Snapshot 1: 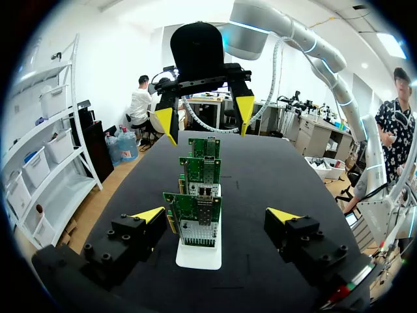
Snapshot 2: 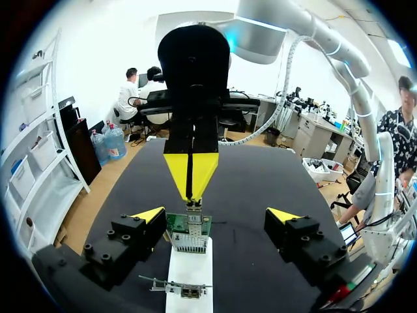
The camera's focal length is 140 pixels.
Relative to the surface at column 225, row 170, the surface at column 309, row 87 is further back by 169.1 centimeters.
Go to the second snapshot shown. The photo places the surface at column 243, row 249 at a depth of 23.7 centimeters.
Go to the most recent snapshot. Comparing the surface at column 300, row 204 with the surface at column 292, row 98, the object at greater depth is the surface at column 292, row 98.
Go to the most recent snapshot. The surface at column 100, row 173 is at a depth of 130.1 centimeters.
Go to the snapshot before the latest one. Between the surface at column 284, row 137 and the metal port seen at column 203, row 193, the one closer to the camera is the metal port seen at column 203, row 193.
